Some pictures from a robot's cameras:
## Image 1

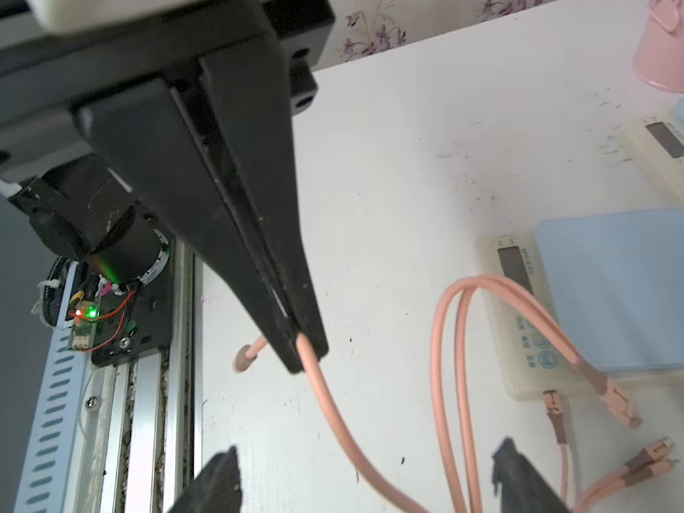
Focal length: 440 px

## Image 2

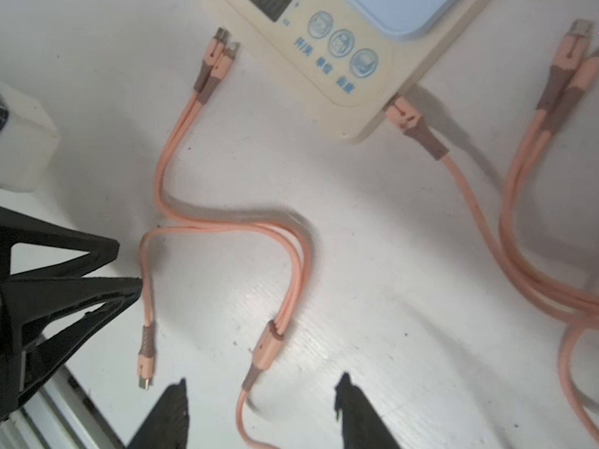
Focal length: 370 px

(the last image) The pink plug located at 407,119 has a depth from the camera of 0.170 m.
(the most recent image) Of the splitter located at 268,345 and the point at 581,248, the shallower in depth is the point at 581,248.
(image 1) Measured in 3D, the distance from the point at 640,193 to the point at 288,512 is 0.403 m.
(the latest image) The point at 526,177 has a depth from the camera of 0.172 m.
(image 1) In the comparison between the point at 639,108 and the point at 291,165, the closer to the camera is the point at 291,165.
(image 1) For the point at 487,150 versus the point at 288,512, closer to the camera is the point at 288,512.
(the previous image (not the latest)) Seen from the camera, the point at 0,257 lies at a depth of 0.518 m.
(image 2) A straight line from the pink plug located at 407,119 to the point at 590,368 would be 0.123 m long.
